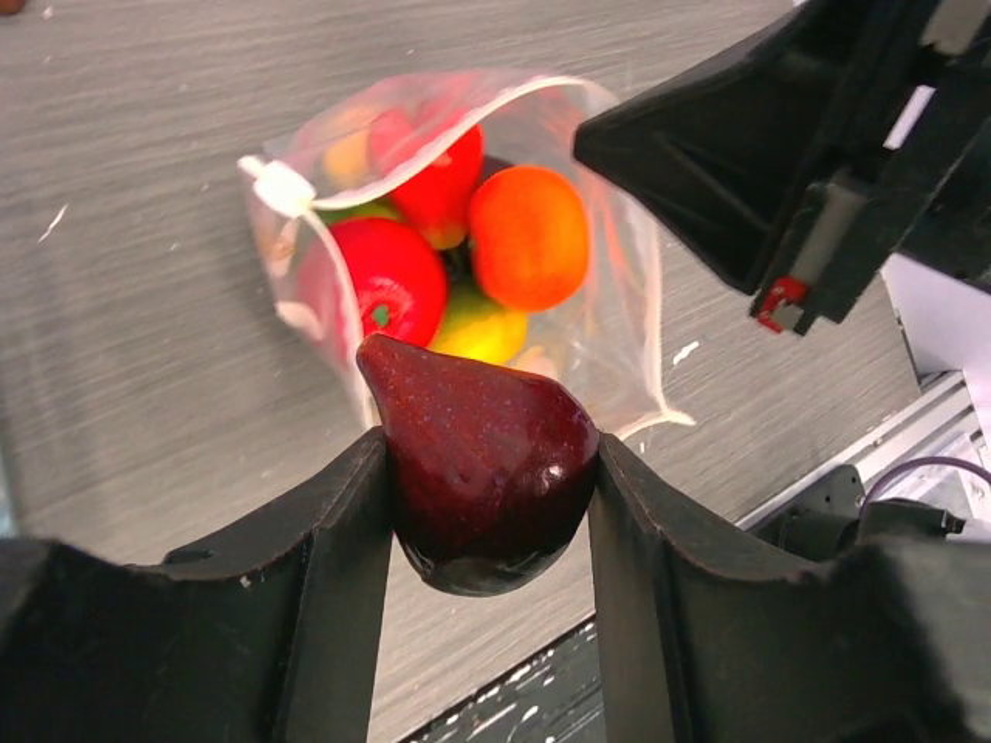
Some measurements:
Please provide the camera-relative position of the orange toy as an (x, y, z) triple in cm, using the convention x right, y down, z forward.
[1.6, -7.5, 30.3]

